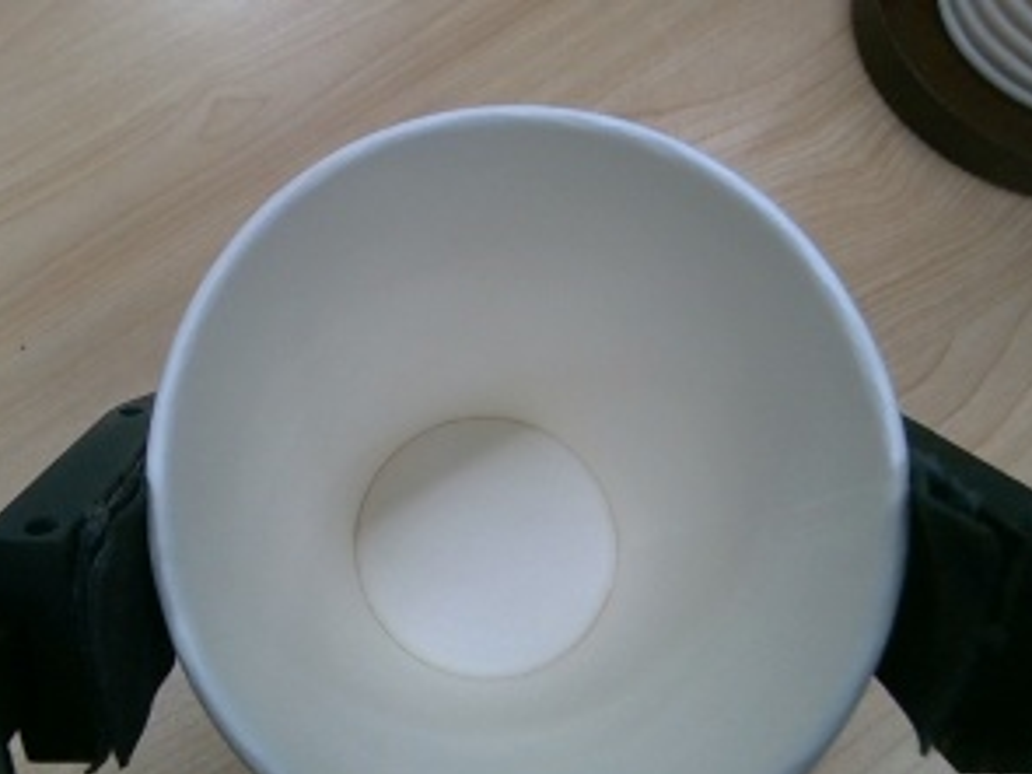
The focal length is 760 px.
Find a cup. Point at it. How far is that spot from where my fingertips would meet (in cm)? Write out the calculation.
Where the fingertips would meet: at (484, 464), depth: about 11.2 cm
Cup: at (526, 443), depth: about 14.1 cm
Forward = object depth - fingertip depth = 14.1 - 11.2 = 2.9 cm
Right of the fingertips: about 1.1 cm
Down from the fingertips: about -0.2 cm
Straight-line distance = sqrt(forward^2 + right^2 + down^2) = sqrt(2.9^2 + 1.1^2 + (-0.2)^2) = 3.1 cm
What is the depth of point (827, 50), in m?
0.203
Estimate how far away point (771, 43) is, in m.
0.204
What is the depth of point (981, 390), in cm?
17.3
